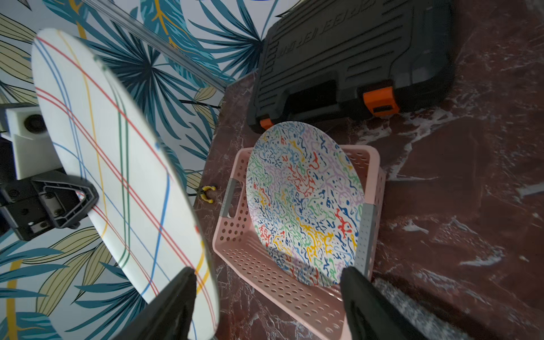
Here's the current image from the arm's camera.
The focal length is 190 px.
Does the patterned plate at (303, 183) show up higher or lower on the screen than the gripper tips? In the photo, the patterned plate at (303, 183) appears higher than the gripper tips.
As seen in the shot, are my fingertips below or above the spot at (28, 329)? The fingertips appear above the spot at (28, 329) in the shot.
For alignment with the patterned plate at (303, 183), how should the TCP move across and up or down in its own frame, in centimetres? The alignment correction needed for the patterned plate at (303, 183) in the end effector's frame is 5.6 centimetres to the right and 7.2 centimetres down.
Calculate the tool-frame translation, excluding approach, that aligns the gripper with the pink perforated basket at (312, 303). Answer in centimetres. It's 6.4 centimetres to the right and 20.0 centimetres down.
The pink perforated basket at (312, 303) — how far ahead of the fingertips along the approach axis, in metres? Estimated 0.102 metres.
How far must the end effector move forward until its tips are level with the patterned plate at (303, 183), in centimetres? 20.3 centimetres from the fingertips.
